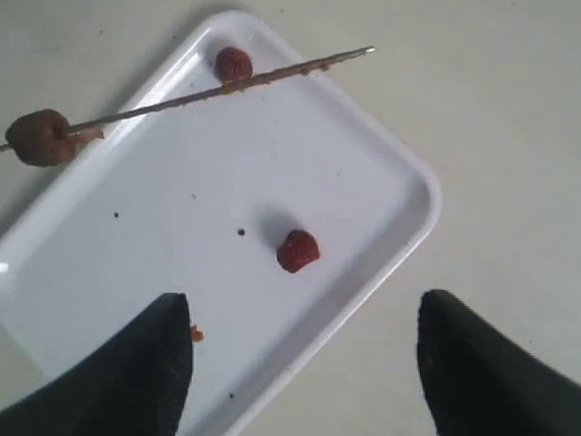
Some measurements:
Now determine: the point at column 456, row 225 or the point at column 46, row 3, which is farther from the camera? Between the point at column 46, row 3 and the point at column 456, row 225, the one that lies farther from the camera is the point at column 46, row 3.
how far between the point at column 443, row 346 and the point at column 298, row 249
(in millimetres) The point at column 443, row 346 and the point at column 298, row 249 sit about 194 mm from each other.
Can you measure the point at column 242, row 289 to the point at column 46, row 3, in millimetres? The vector from the point at column 242, row 289 to the point at column 46, row 3 has a length of 242 mm.
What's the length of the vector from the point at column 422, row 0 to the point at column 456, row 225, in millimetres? The straight-line distance between the point at column 422, row 0 and the point at column 456, row 225 is 144 mm.
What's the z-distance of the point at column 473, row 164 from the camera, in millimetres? The point at column 473, row 164 sits 300 mm from the camera.
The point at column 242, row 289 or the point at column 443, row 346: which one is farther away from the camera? Of the pair the point at column 242, row 289 and the point at column 443, row 346, the one farther out is the point at column 242, row 289.
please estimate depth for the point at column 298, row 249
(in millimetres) The distance from the camera to the point at column 298, row 249 comes out to 295 mm.
